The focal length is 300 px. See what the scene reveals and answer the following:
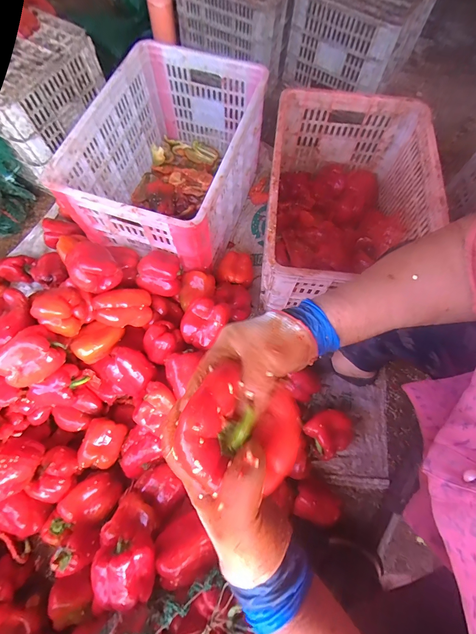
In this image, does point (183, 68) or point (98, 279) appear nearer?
point (98, 279)

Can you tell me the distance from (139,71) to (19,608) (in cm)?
120.5

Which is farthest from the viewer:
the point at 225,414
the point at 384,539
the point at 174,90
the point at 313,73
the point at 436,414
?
the point at 313,73

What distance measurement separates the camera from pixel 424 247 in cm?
31.4

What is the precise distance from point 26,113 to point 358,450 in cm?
115.3

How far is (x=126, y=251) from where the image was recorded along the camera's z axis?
73.5cm

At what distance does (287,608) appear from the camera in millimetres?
222

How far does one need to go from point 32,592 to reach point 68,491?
0.208 meters

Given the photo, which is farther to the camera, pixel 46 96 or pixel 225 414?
pixel 46 96

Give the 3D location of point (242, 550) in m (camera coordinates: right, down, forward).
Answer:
(0.003, 0.165, 0.214)

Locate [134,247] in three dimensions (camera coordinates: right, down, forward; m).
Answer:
(-0.256, -0.173, 0.749)

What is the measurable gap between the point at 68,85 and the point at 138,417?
87.6 centimetres

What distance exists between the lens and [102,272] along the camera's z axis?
2.035 feet

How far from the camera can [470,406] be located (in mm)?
255

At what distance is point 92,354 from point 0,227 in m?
0.546

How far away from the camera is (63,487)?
60.4 centimetres

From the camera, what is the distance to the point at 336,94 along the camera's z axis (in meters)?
0.713

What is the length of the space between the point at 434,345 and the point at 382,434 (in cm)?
43.1

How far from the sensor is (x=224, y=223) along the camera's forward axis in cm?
79.7

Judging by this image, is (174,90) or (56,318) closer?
(56,318)

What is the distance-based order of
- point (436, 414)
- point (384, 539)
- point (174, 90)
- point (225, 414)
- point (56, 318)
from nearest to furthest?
point (225, 414), point (436, 414), point (56, 318), point (384, 539), point (174, 90)

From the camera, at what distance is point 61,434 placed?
0.705 meters

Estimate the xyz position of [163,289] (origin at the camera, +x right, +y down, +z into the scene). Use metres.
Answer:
(-0.173, -0.063, 0.696)
